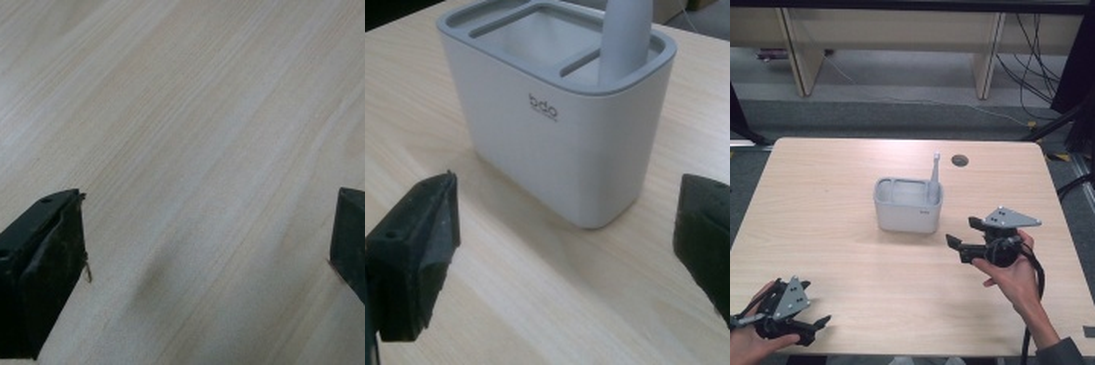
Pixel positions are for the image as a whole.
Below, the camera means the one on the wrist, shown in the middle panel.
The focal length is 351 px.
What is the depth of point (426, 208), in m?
0.077
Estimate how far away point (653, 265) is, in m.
0.220
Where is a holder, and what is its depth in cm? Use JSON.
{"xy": [556, 131], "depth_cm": 18.4}
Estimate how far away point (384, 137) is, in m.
0.331
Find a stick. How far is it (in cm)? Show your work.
Pixel: (624, 28)
Endpoints: (604, 29), (650, 34)
Apparent size = sqrt((650 - 604)^2 + (34 - 29)^2) = 46 px
True size ≈ 2.2 cm
Distance = focal length * true size / apparent size = 351 * 2.2 / 46 = 16.8 cm
